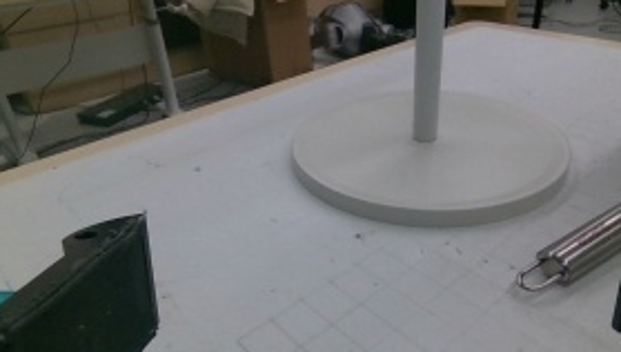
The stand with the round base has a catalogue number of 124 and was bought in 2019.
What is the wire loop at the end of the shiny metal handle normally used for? hanging it up
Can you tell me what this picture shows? A white tabletop holds a round pale base with an upright pole and a shiny metal handle with a loop, with black gripper parts at the edges and a cluttered room behind.
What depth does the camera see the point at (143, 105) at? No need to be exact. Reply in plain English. The point at (143, 105) sits 224cm from the camera.
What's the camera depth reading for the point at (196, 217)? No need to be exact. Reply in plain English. Looking through the camera, the point at (196, 217) is about 33cm away.
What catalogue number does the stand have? 124
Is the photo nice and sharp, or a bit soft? It is a bit soft and grainy, with little fine detail.
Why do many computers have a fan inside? The fan moves air over the hot parts to keep them cool.
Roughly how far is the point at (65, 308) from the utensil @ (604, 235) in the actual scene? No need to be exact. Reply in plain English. The direct distance between the point at (65, 308) and the utensil @ (604, 235) works out to 27cm.
